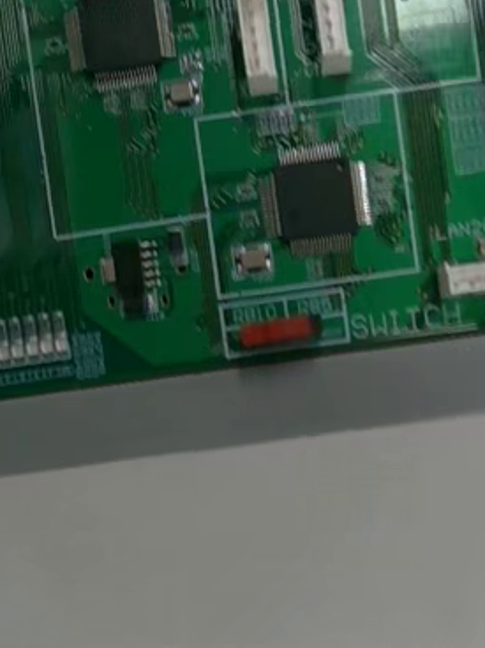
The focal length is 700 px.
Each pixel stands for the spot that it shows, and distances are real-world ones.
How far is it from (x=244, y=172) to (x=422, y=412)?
1.54 inches

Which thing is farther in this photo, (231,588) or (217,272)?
(231,588)

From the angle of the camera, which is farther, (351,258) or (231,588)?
(231,588)

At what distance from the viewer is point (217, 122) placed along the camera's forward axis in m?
0.095

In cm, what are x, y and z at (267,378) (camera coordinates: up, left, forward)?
(-0.7, -0.3, 9.2)

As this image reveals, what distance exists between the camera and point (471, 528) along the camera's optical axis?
8.81 inches

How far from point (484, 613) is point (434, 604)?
0.017 metres

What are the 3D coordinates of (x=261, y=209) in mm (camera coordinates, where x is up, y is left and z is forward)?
(15, -3, 93)

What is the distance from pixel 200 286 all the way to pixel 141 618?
175 mm

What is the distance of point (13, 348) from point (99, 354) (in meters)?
0.012

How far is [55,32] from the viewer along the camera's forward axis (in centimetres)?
9.8

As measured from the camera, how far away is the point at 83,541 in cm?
23.4

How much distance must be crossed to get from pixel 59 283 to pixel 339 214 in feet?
0.125

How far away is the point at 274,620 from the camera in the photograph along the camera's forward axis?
0.738 ft

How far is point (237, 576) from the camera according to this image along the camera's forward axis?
228 millimetres

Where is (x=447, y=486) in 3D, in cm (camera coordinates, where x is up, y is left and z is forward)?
(-5.5, -6.9, 22.6)

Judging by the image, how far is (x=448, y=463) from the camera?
0.227m

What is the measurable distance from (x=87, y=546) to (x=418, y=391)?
177 millimetres

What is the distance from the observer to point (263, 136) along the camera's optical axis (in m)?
0.094

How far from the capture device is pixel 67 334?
0.308ft
